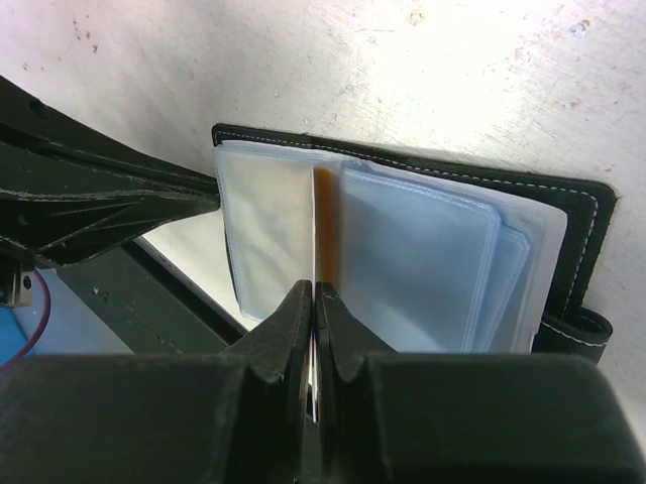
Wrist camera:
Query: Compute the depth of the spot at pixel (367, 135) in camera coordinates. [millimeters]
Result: 142 millimetres
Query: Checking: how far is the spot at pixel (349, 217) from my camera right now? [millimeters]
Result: 153 millimetres
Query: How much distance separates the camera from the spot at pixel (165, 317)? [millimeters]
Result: 312 millimetres
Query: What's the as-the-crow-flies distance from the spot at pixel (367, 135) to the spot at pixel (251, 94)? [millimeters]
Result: 56 millimetres
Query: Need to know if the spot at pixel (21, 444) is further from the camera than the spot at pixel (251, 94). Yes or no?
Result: no
